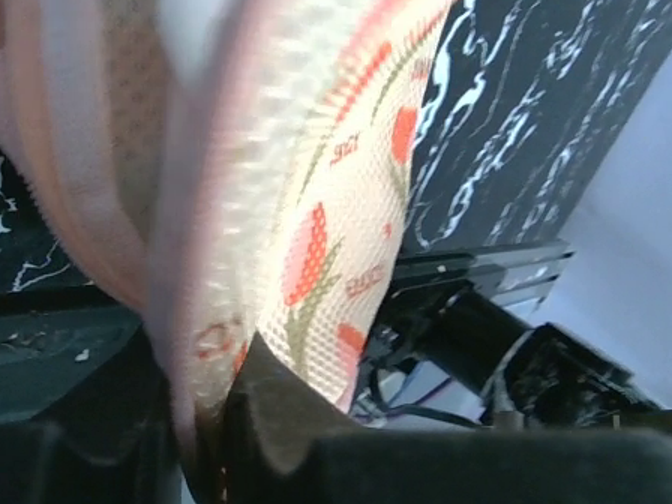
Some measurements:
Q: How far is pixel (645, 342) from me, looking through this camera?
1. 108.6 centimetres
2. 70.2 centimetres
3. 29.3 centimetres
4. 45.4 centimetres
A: 2.
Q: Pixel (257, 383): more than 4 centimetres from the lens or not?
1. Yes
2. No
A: 1.
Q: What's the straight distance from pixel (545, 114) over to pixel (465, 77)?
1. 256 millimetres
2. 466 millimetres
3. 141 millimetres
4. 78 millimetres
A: 3.
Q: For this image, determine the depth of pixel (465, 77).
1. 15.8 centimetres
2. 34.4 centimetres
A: 2.
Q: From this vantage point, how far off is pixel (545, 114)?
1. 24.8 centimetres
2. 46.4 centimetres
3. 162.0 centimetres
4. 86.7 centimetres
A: 2.
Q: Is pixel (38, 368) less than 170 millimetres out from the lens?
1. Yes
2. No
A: 2.
